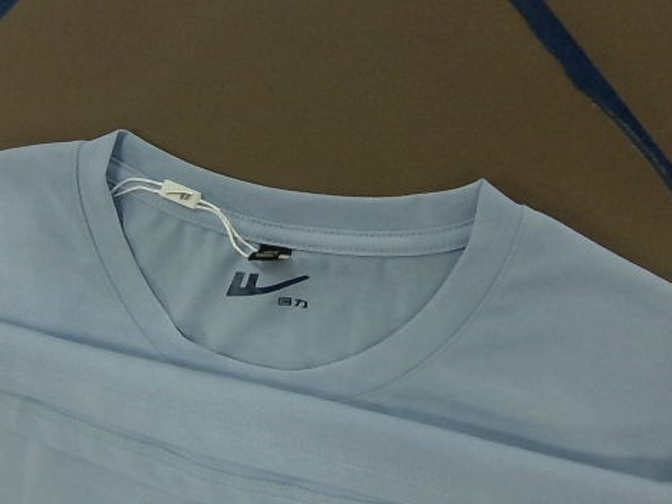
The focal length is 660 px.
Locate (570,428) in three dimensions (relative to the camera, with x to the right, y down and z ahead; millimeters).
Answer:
(96, 73, 283)

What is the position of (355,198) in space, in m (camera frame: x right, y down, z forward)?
(0.008, -0.023, 0.282)

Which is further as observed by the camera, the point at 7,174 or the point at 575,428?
the point at 7,174

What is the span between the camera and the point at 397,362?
0.29 m

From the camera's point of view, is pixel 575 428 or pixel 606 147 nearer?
pixel 606 147

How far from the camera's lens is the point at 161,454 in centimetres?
31.8

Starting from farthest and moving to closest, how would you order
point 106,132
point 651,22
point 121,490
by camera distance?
point 121,490, point 106,132, point 651,22

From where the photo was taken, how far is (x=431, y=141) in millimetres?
273

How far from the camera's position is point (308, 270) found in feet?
0.95

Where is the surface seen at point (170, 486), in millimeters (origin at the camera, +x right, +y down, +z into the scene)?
(-80, 113, 320)

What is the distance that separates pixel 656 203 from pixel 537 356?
0.248 ft

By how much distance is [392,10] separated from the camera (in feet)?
0.87

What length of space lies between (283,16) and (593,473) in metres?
0.23

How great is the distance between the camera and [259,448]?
1.013 ft

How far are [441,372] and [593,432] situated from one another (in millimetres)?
65

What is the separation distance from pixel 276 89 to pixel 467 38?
0.08 metres

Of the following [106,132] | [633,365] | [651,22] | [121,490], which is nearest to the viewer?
[651,22]

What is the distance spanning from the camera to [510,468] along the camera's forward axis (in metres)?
0.29

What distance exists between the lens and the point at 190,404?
0.31 m

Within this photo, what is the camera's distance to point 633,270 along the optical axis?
26.8 cm

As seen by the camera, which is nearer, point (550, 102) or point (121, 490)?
point (550, 102)

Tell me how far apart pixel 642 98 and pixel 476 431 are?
14.9 centimetres

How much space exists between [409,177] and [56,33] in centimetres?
17.3
